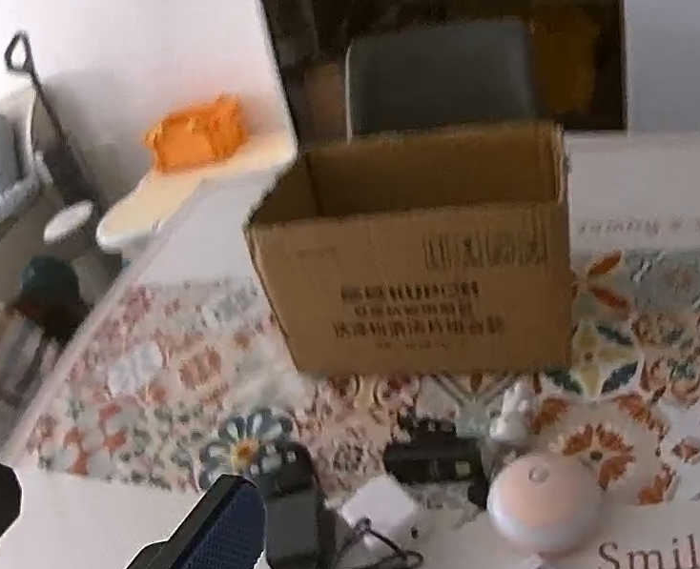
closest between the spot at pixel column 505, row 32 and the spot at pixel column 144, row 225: The spot at pixel column 505, row 32.
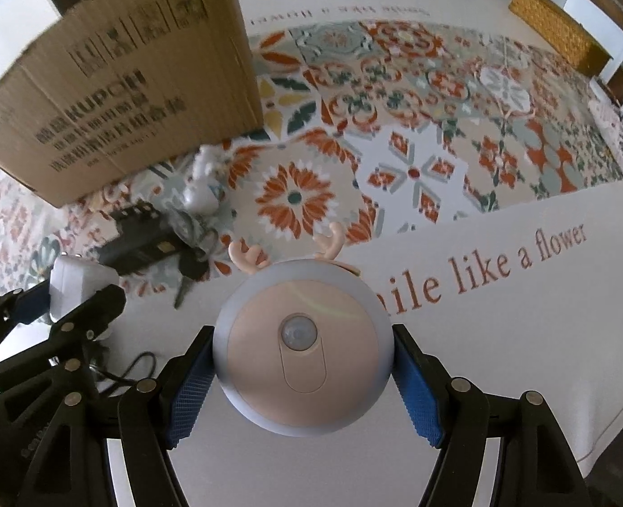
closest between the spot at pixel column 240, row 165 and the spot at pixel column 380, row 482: The spot at pixel column 380, row 482.
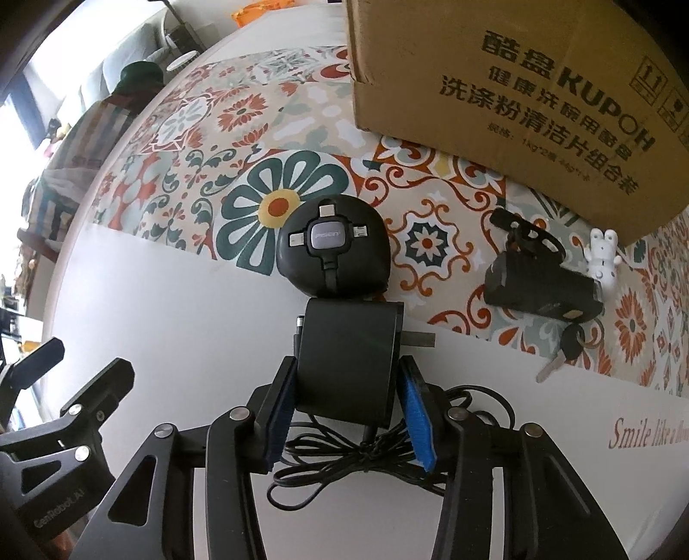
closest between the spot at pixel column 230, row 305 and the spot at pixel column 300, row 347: The spot at pixel column 300, row 347.
